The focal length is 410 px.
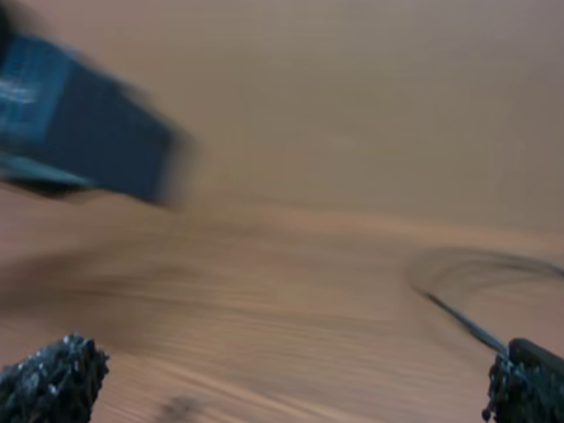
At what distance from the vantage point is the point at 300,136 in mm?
636

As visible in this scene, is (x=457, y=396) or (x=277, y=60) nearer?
(x=457, y=396)

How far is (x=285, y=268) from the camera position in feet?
1.62

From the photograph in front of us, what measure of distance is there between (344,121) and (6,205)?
57.6cm

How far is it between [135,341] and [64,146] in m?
0.19

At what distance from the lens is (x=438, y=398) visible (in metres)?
0.31

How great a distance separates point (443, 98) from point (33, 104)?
0.47 m

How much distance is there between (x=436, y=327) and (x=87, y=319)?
0.34 m

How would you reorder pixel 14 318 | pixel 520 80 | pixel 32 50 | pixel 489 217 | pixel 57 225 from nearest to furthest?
pixel 32 50, pixel 14 318, pixel 520 80, pixel 489 217, pixel 57 225

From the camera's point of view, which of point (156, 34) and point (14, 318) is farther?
point (156, 34)

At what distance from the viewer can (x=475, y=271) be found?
1.533 ft

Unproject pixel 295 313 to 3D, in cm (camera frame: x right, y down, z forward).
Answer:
(1.4, 10.2, 41.4)

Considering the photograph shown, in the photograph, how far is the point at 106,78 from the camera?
30.9cm

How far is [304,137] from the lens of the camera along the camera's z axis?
63.5cm

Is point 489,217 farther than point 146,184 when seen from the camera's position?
Yes

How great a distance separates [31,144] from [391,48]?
445 mm

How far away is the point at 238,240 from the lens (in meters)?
0.56

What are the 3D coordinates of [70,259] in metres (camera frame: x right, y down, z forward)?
(-0.265, 0.061, 0.531)

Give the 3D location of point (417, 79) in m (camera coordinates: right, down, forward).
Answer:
(0.183, -0.178, 0.542)

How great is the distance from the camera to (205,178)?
2.397 feet

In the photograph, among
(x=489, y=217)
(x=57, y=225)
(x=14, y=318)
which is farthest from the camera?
(x=57, y=225)

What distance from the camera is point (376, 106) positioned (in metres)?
0.58

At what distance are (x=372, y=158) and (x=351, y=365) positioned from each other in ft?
1.12
